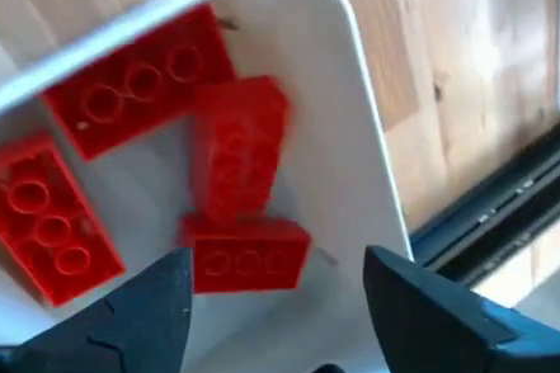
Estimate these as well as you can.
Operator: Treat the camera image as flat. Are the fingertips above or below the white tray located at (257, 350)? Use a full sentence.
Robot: In the camera image, the fingertips are above the white tray located at (257, 350).
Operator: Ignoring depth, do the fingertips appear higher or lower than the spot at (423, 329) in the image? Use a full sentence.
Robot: In the image, the fingertips appear higher than the spot at (423, 329).
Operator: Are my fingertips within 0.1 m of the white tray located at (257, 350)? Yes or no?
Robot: no
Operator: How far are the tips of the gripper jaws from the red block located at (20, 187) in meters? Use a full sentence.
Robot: The gap from the gripper tips to the red block located at (20, 187) is around 0.100 m.
